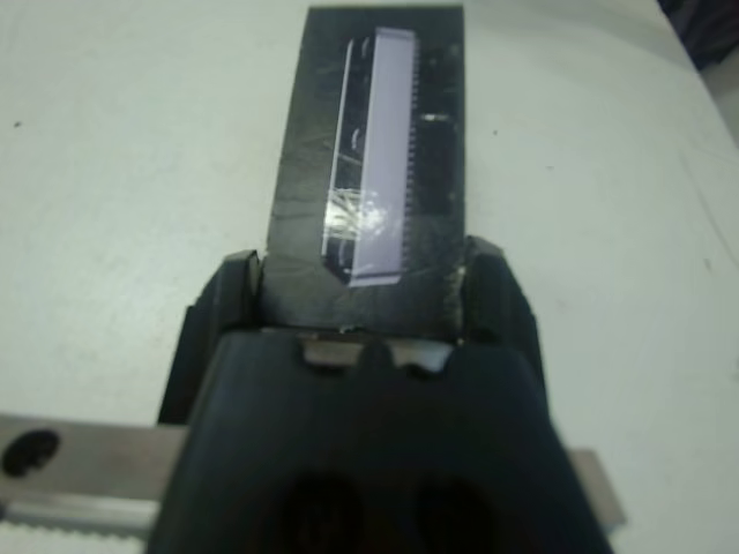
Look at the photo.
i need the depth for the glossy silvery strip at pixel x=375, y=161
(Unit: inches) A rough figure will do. 4
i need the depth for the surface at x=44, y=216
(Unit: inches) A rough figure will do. 5
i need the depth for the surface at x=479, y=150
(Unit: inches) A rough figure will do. 7
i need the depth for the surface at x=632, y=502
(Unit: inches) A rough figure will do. 4
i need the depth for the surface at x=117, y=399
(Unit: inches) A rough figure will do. 4
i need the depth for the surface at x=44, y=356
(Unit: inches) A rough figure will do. 4
